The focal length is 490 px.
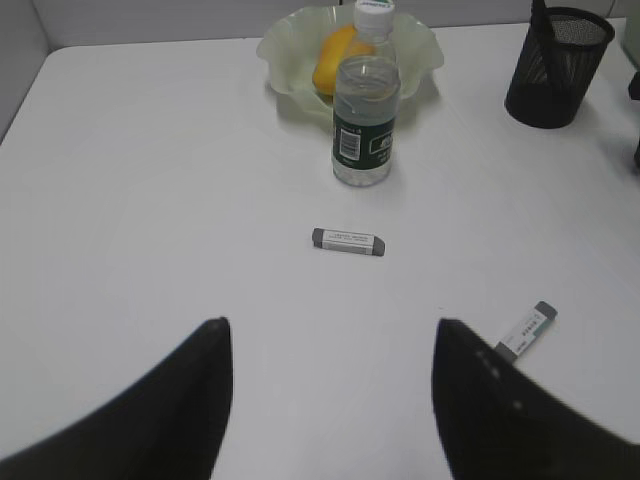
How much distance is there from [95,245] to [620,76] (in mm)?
632

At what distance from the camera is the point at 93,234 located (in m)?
0.452

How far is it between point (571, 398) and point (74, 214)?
44.6 cm

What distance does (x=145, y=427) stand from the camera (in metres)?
0.074

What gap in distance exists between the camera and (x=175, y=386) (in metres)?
0.086

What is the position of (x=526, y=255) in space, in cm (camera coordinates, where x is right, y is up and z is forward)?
(18.1, -3.0, 43.4)

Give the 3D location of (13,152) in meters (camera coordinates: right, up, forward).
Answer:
(-0.326, 0.073, 0.528)

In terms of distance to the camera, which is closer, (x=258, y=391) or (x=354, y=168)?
(x=258, y=391)

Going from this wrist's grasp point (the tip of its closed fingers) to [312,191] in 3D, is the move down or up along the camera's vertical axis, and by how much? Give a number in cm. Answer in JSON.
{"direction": "up", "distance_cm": 6.5}

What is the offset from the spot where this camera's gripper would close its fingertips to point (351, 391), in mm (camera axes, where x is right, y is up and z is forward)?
(20, -87, 234)

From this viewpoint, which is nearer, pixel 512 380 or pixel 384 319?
pixel 512 380

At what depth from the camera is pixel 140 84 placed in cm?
61.1

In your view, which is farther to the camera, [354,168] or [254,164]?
[254,164]

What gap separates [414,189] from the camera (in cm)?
48.8

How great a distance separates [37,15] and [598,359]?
0.720m

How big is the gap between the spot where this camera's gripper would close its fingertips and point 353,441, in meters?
0.240

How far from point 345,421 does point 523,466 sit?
0.289 metres

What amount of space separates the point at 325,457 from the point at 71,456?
0.950ft

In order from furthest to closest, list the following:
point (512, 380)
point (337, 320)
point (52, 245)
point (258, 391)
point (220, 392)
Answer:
1. point (52, 245)
2. point (337, 320)
3. point (258, 391)
4. point (220, 392)
5. point (512, 380)

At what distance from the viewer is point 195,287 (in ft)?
1.356

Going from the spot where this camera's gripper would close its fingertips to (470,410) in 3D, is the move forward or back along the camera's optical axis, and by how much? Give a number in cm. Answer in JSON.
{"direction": "back", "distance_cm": 2.6}

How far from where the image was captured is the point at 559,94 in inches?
20.26

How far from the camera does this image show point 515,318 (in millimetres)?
392

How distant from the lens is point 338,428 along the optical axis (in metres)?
0.337

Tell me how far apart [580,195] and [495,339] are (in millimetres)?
193

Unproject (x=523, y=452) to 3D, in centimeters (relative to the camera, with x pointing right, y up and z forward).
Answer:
(2.9, -3.3, 7.0)

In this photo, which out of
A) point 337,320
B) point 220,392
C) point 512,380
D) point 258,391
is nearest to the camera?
point 512,380
